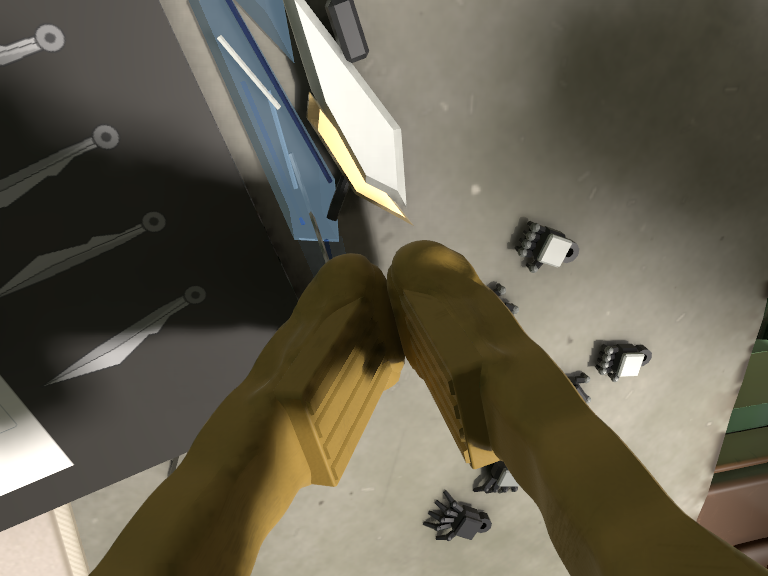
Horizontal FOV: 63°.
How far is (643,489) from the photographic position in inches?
2.78

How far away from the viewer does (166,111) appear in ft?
0.397

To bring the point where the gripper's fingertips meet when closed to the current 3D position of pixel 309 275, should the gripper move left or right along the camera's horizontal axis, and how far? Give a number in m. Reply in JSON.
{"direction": "left", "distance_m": 0.021}

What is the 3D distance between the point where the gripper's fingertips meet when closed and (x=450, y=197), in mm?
32

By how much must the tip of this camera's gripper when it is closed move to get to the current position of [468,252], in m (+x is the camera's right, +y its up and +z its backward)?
(0.019, 0.012, -0.022)

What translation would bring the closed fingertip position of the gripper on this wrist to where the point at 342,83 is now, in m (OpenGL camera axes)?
(-0.011, 0.044, 0.012)

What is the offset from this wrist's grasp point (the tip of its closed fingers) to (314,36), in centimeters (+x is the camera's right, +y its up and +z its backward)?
(-1.6, 5.1, 1.7)

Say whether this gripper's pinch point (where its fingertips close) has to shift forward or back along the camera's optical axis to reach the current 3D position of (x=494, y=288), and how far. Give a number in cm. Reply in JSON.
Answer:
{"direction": "forward", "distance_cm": 2.9}

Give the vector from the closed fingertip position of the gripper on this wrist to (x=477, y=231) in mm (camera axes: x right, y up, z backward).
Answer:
(21, 17, -20)

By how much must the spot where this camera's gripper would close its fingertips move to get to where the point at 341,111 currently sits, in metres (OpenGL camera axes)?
(-0.011, 0.039, 0.010)

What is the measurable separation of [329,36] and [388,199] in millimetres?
36

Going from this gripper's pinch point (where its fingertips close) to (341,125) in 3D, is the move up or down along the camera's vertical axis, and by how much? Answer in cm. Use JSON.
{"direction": "up", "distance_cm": 3.6}

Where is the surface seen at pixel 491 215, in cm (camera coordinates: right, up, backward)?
(2.7, 1.8, -15.5)

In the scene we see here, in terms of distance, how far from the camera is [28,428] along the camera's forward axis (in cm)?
14.3

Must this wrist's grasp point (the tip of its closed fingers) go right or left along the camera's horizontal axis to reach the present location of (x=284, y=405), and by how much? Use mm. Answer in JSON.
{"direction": "left", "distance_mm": 19}

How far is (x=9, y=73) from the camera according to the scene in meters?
0.112

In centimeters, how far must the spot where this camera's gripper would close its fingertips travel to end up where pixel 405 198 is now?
2.4

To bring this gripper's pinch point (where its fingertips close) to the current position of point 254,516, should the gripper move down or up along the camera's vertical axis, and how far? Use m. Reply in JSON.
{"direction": "down", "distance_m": 0.032}
